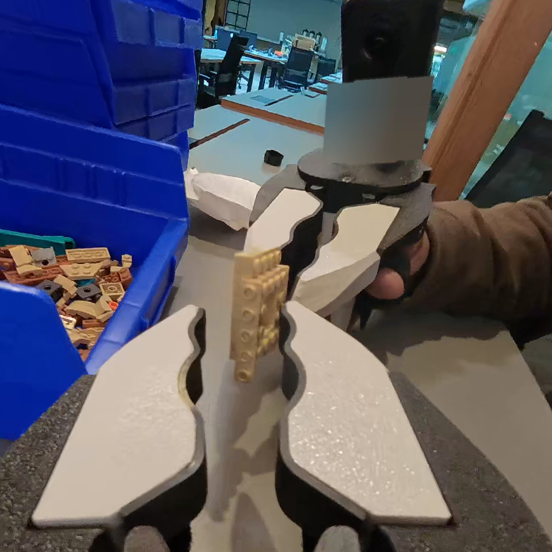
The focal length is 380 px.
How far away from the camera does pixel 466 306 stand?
15.15 inches

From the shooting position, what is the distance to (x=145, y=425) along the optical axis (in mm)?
73

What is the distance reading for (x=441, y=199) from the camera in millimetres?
1649

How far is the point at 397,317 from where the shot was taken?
1.210 ft

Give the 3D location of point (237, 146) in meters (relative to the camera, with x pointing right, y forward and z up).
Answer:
(-0.119, 1.119, 0.342)

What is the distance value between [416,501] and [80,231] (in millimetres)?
324

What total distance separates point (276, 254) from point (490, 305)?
0.318 metres

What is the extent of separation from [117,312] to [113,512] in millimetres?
151

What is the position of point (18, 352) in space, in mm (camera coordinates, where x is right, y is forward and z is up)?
(-94, 126, -28)

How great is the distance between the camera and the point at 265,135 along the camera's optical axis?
1.360 m

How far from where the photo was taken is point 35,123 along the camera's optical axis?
28.2cm

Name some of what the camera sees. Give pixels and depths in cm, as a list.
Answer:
- grey table (477, 374): 32.0 cm
- brown sleeve (550, 266): 38.2 cm

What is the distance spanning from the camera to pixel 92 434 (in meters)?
0.070

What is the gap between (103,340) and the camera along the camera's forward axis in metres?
0.172
